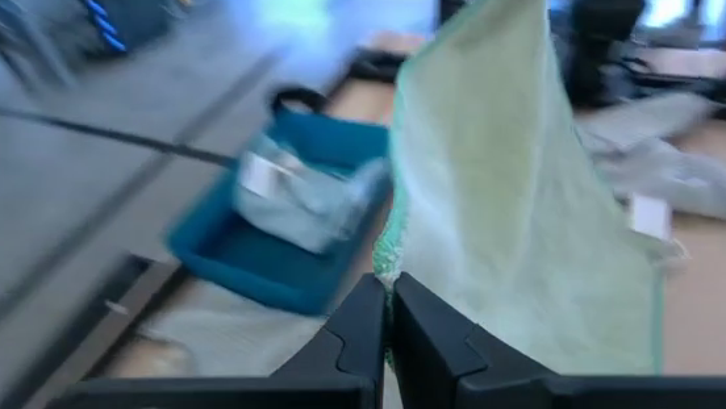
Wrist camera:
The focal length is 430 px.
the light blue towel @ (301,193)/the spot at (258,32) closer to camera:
The light blue towel @ (301,193)
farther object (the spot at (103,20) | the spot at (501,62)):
The spot at (103,20)
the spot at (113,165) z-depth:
2.2 metres
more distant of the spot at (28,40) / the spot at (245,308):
The spot at (28,40)
